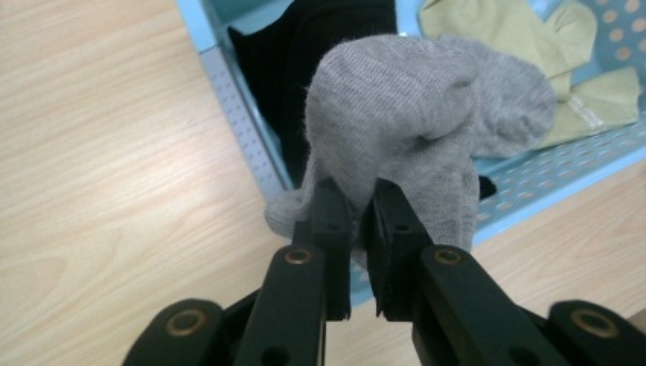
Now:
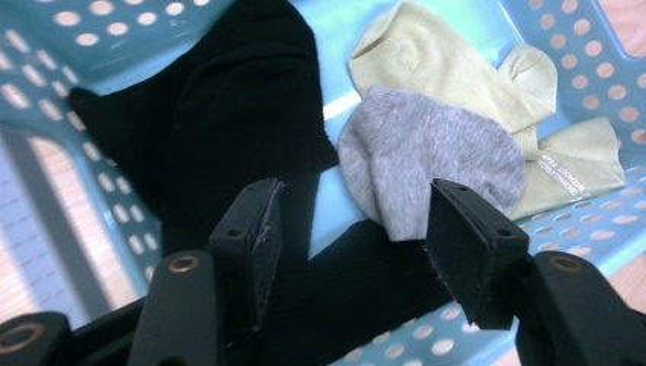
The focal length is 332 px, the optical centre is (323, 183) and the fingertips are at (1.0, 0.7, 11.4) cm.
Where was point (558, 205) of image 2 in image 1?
[579, 137]
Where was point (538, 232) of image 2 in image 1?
[560, 155]
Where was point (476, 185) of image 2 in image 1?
[514, 118]
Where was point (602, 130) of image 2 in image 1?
[628, 78]
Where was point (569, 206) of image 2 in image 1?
[587, 138]
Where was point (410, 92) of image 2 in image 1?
[471, 39]
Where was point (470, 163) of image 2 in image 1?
[511, 101]
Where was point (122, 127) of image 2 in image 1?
[260, 58]
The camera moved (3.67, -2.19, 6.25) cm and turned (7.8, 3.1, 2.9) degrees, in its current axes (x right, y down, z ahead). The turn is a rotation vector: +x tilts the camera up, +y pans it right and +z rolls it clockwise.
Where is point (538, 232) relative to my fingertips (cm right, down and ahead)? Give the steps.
Match in image 1: (560, 155)
Lens distortion: small
Without the rotation = (560, 155) rotated by (-7.8, -3.1, -2.9) degrees = (532, 189)
Parallax in y = 189 − 232 = -43 px
Pixels from centre = 189 − 183 = 6 px
Depth = (focal length × move down − pixels from centre × move ahead) ÷ parallax = (332 × (-2.19) − 6 × 6.25) ÷ (-43) = (-727.08 − 37.5) ÷ (-43) = -764.58 ÷ (-43) = 17.8 cm
Right of the camera ≈ 11.7 cm
Down from the camera ≈ 2.7 cm
Offset = (right, down, depth) − fingertips = (11.7, 2.7, 17.8) − (1.0, 0.7, 11.4) = (10.7, 2.0, 6.4) cm
Between the fingers? no
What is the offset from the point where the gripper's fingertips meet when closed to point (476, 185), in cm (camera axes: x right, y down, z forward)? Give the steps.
Match in image 1: (514, 118)
Lens distortion: small
Without the rotation = (514, 118) rotated by (-7.8, -3.1, -2.9) degrees = (485, 157)
Parallax in y = 157 − 185 = -28 px
Pixels from centre = 157 − 183 = -26 px
Depth = (focal length × move down − pixels from centre × move ahead) ÷ parallax = (332 × (-2.19) − (-26) × 6.25) ÷ (-28) = (-727.08 − (-162.5)) ÷ (-28) = -564.58 ÷ (-28) = 20.2 cm
Right of the camera = (x − centre x) × depth ÷ focal length = (476 − 323) × 20.2 ÷ 332 = 9.3 cm
Down from the camera = (y − centre y) × depth ÷ focal length = (185 − 183) × 20.2 ÷ 332 = 0.1 cm
Offset = (right, down, depth) − fingertips = (9.3, 0.1, 20.2) − (1.0, 0.7, 11.4) = (8.3, -0.6, 8.8) cm
Between the fingers? no
